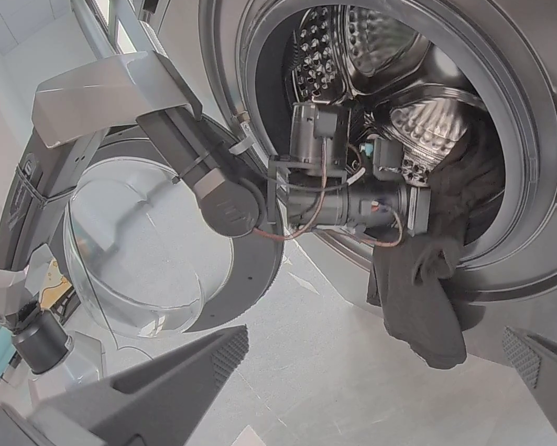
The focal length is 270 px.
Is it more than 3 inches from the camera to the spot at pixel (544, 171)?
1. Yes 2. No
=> 1
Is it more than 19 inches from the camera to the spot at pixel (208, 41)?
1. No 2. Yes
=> 1
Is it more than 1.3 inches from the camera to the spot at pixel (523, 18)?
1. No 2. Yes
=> 2
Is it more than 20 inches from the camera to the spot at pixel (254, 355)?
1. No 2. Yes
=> 2
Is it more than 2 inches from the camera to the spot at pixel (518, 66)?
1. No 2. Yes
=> 2
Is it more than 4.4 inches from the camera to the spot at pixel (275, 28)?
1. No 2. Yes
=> 2
